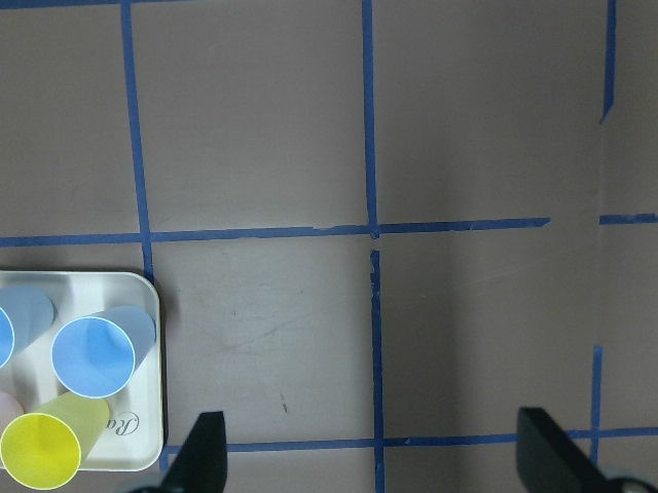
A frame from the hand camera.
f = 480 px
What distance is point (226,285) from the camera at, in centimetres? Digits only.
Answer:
50.5
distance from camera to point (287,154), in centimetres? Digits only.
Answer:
48.8
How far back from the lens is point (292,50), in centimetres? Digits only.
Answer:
47.5
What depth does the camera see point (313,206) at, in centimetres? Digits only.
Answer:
49.5
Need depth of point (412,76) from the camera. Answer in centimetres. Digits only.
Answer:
47.8
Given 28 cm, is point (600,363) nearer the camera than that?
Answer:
no
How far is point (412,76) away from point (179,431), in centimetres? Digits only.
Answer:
45.3
